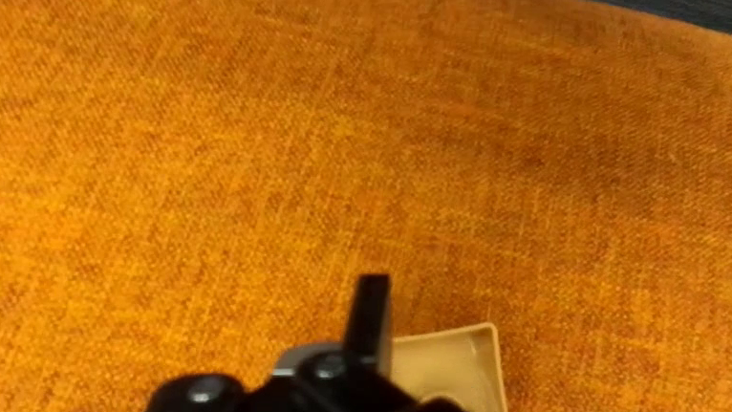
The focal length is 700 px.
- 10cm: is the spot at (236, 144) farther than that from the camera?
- Yes.
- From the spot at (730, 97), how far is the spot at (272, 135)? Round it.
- I get 17cm.
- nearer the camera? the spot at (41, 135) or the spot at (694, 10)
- The spot at (41, 135) is in front.
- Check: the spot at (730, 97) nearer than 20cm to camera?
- No.
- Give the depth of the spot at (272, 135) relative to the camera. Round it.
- Looks like 24cm.
